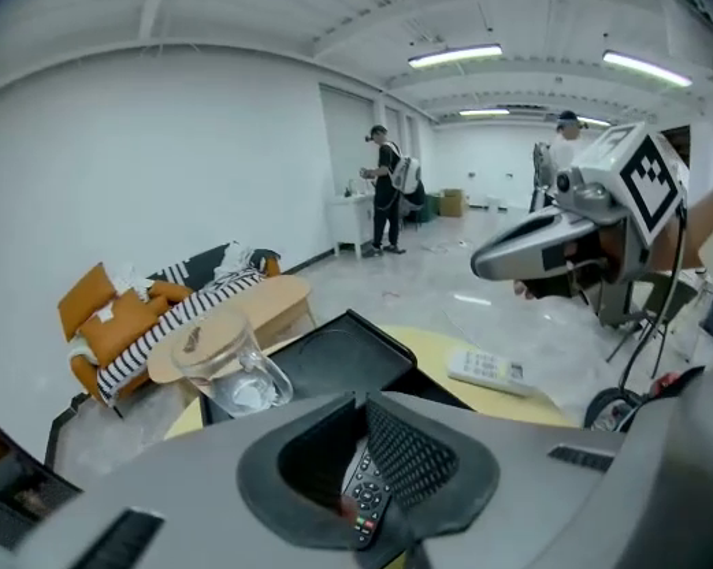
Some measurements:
which one closer to camera, the spot at pixel 367,151 or the spot at pixel 426,308?
Answer: The spot at pixel 426,308.
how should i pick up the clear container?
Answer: gently by its sides, keeping it upright
From the camera's point of view, is the white remote near 490,372 or the spot at pixel 226,155 farther away?
Answer: The spot at pixel 226,155.
If you measured from the camera, how much farther would the spot at pixel 490,192 be than the spot at pixel 196,296? Roughly is fine.
Answer: Around 3.6 m.
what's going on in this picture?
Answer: a gripper is working over a yellow table with a black tray, a clear container and remotes, in a big white room with an orange sofa and a couple of people in the background.
Distance from camera: which is greater, the spot at pixel 186,142 or the tray near 334,350?
Answer: The spot at pixel 186,142.
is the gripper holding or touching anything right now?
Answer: it looks like it has a dark remote with buttons between its jaws.
